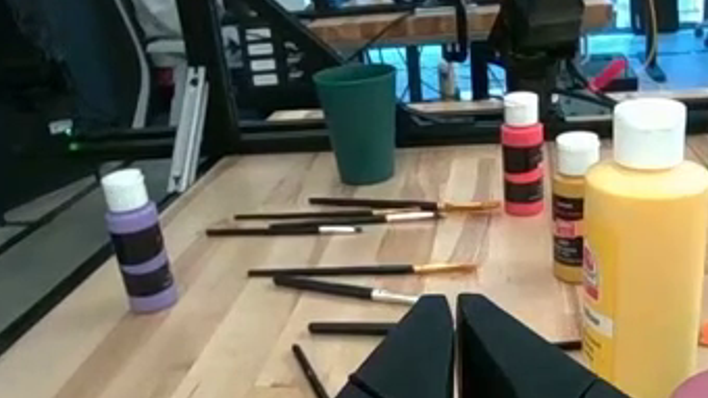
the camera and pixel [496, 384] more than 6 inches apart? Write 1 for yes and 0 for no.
0

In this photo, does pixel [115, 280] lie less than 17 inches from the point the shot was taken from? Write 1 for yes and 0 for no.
0

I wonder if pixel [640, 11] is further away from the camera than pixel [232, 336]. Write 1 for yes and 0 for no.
1

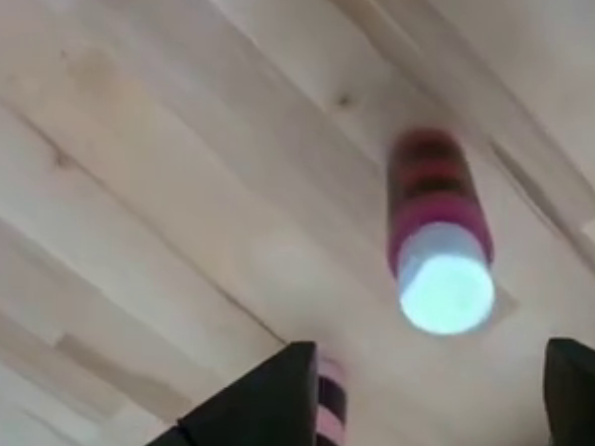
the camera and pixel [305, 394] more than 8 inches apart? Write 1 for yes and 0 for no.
0

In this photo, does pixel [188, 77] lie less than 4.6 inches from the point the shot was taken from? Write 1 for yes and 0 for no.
0

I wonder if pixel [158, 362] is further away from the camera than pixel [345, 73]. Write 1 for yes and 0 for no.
1

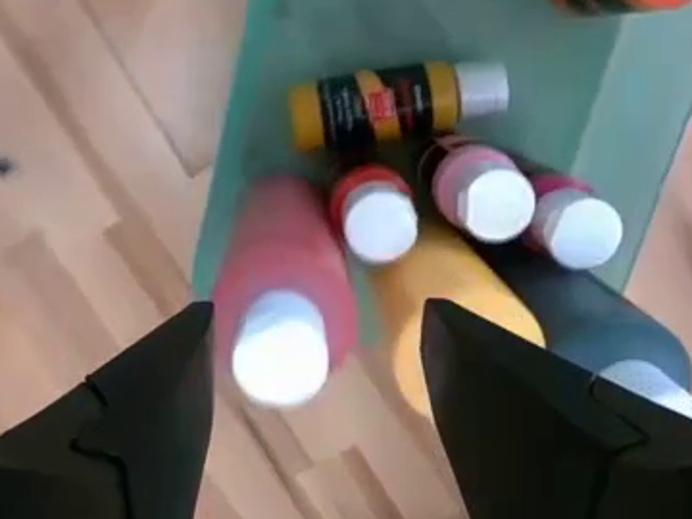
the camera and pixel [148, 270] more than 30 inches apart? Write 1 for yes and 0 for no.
0

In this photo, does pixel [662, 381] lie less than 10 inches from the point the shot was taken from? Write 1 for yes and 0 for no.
1

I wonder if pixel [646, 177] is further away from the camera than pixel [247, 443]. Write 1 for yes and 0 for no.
0

